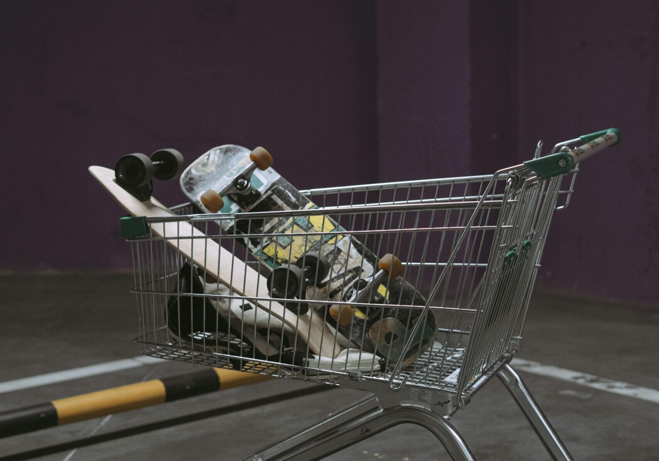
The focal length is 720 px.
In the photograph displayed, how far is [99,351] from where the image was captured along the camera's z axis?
349 centimetres

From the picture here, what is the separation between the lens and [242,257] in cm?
354

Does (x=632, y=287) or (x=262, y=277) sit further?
(x=632, y=287)

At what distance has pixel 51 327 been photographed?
398cm

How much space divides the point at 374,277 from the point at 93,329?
9.24 ft

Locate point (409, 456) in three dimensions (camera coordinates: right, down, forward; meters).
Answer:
(0.25, 0.72, 2.27)

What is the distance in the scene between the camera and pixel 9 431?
228 cm

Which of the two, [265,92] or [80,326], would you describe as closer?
[80,326]

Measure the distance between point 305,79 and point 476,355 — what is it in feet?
14.4

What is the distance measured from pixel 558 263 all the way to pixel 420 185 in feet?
10.4

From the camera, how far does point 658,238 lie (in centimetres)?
436

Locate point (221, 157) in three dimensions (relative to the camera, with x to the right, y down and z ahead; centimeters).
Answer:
(-31, -21, 202)

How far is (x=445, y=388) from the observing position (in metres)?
1.45

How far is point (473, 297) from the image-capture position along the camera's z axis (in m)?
1.56

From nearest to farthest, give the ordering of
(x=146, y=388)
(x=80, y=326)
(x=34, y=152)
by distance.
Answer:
(x=146, y=388), (x=80, y=326), (x=34, y=152)

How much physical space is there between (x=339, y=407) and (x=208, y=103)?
3.43 meters

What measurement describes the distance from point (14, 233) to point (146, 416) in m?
3.38

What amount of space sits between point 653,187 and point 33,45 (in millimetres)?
4401

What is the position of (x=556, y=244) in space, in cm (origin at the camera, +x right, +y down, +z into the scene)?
(154, 10, 486)

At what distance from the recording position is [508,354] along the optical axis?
5.76 ft

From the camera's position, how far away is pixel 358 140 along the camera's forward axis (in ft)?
18.6

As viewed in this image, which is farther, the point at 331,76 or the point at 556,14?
the point at 331,76

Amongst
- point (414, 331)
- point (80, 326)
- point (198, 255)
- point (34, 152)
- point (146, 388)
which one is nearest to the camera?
point (414, 331)
